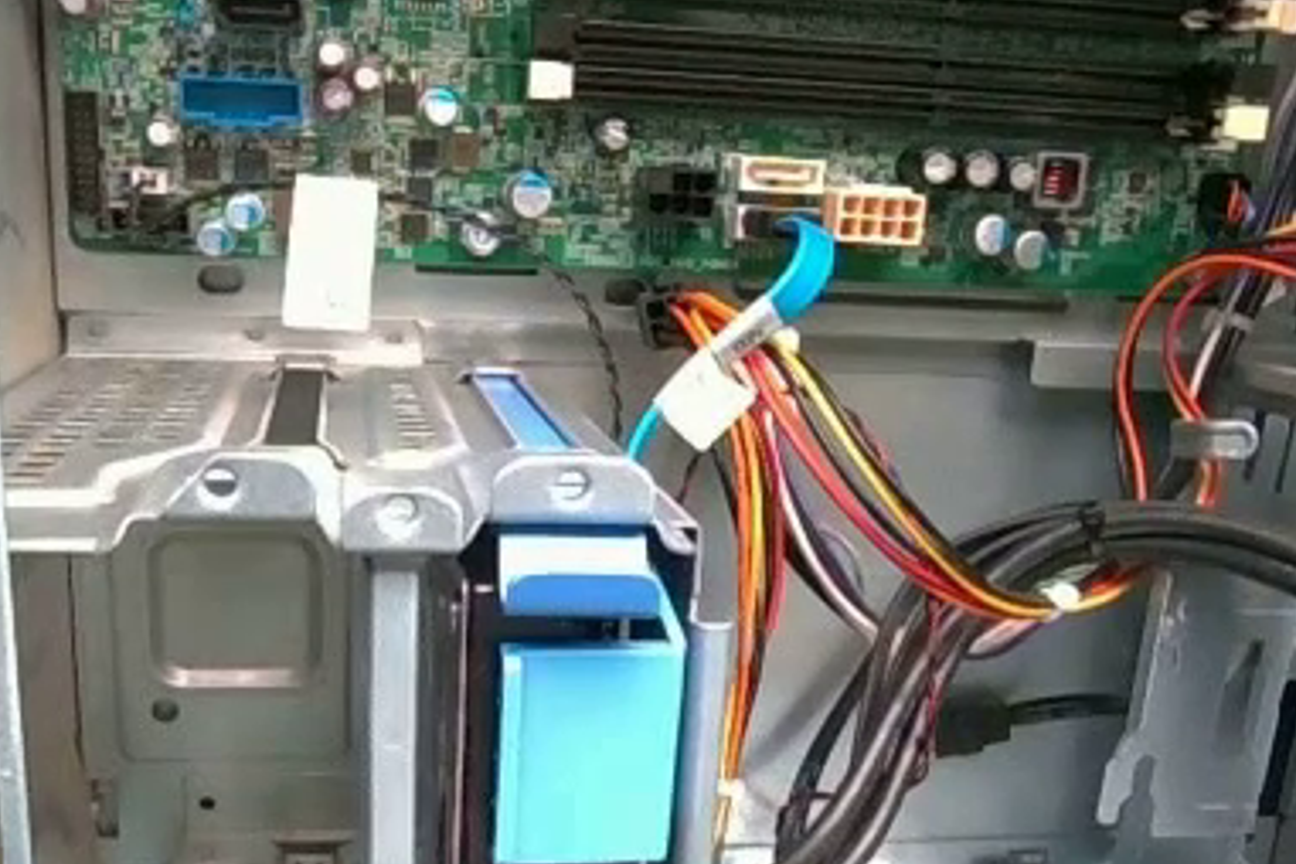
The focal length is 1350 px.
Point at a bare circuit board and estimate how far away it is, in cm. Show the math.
Location: (620, 11)
Edge pixels: (56, 27), (1284, 27)
Apparent size = 1284 - 56 = 1228 px
Real size ≈ 23.6 cm
Depth = focal length * real size / apparent size = 1350 * 23.6 / 1228 = 25.9 cm
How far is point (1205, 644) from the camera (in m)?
0.27
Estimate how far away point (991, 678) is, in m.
0.33
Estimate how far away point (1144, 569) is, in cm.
27.6
